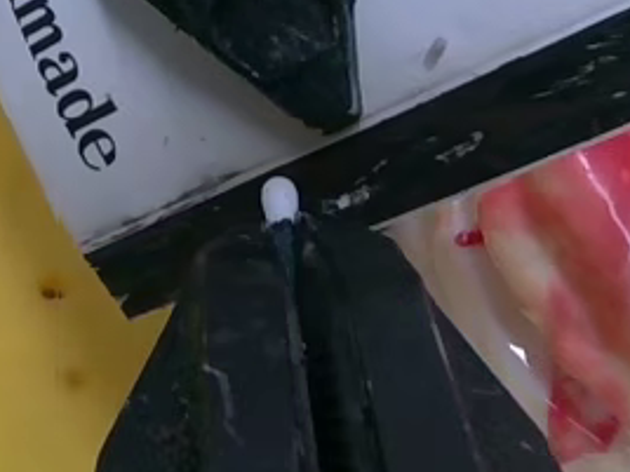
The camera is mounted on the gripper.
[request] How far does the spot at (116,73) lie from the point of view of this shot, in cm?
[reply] Approximately 11.0 cm.
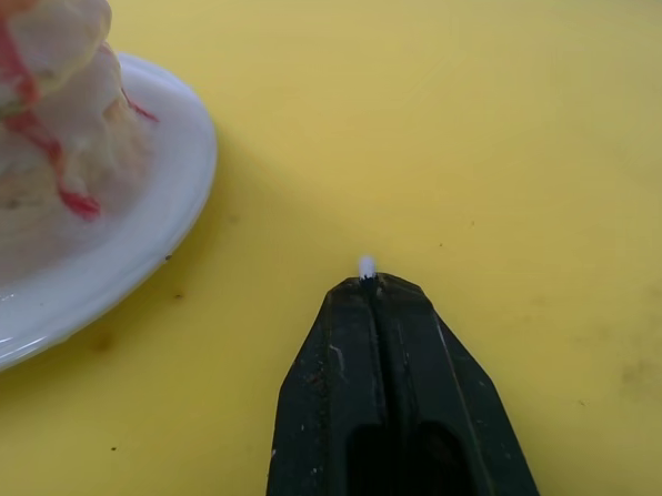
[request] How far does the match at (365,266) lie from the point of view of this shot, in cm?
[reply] Approximately 10.6 cm.
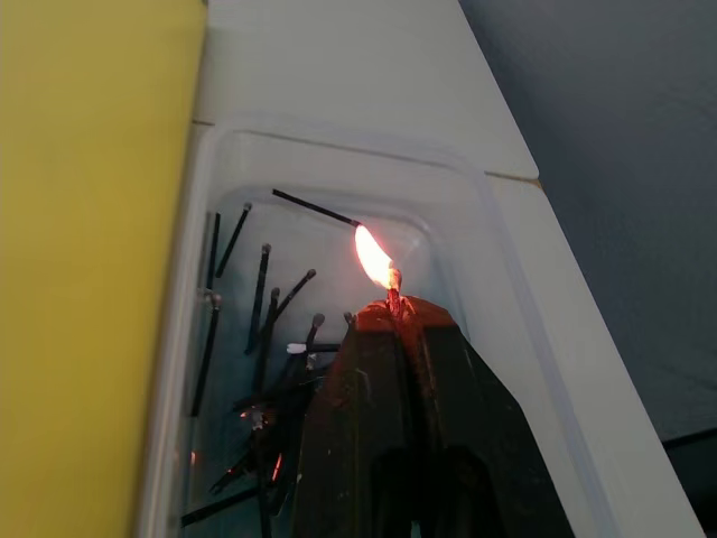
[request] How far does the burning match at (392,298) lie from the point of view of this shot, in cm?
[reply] Approximately 9.0 cm.
